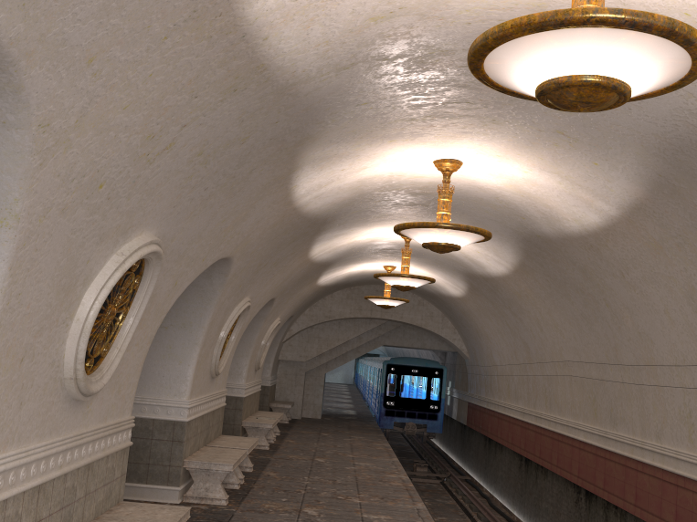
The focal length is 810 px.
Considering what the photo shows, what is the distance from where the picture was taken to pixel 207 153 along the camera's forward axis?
537 centimetres

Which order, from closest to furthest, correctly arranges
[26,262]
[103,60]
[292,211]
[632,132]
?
[103,60] → [26,262] → [632,132] → [292,211]

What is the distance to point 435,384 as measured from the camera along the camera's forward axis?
88.1ft

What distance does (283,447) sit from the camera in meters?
16.3

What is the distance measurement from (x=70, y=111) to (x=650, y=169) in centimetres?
476

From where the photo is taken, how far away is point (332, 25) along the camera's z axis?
14.8 feet

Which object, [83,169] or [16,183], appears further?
[83,169]

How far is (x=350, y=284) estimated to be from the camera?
21632 millimetres

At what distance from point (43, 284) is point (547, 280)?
8.58m

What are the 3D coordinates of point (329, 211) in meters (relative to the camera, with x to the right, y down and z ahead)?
(-0.24, -0.62, 10.04)

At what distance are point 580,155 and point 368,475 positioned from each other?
8019 mm

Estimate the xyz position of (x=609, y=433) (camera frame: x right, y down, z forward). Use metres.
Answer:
(3.59, 2.36, 11.05)

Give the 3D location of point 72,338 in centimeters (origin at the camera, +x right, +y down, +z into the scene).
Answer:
(-171, 48, 505)

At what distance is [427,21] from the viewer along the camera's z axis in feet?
15.8

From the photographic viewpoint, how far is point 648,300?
877cm

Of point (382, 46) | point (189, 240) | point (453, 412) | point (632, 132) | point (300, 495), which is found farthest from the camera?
point (453, 412)

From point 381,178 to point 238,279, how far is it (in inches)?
91.2

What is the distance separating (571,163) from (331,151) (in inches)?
86.6

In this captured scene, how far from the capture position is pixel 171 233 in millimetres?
6088

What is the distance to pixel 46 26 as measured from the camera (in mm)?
2906

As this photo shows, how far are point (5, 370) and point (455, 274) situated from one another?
41.2ft

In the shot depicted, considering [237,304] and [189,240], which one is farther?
[237,304]

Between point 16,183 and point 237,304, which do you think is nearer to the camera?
point 16,183
